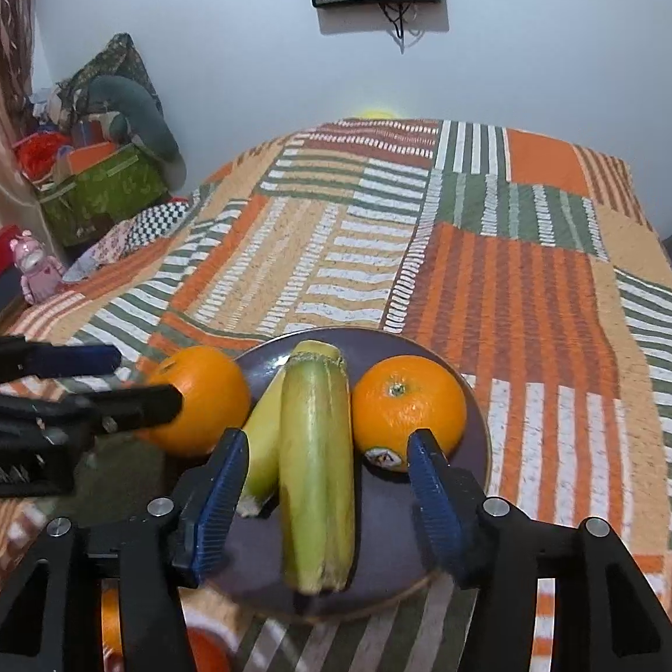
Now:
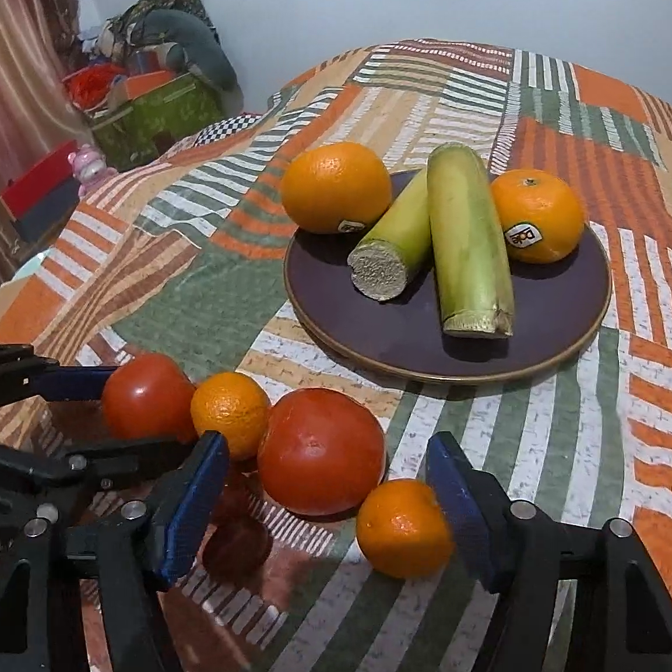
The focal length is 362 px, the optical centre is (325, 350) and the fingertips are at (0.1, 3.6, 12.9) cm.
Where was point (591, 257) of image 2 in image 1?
[474, 449]
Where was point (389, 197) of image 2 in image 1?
[247, 408]
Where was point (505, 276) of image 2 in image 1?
[339, 531]
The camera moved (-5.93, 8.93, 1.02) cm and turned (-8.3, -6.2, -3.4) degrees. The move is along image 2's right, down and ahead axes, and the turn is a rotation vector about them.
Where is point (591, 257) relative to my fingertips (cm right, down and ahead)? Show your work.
In image 1: (474, 449)
Lens distortion: too large to triangulate
Depth ~ 16.0 cm
Right of the camera ~ 15.2 cm
Down from the camera ~ -5.3 cm
From the fingertips = (right, down, depth) - fingertips = (15.2, -5.3, 16.0) - (0.1, 3.6, 12.9) = (15.1, -8.9, 3.1) cm
Between the fingers? no
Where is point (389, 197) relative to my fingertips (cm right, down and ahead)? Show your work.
In image 1: (247, 408)
Lens distortion: too large to triangulate
Depth ~ 19.6 cm
Right of the camera ~ 3.7 cm
Down from the camera ~ -9.0 cm
From the fingertips = (right, down, depth) - fingertips = (3.7, -9.0, 19.6) - (0.1, 3.6, 12.9) = (3.6, -12.6, 6.7) cm
Between the fingers? no
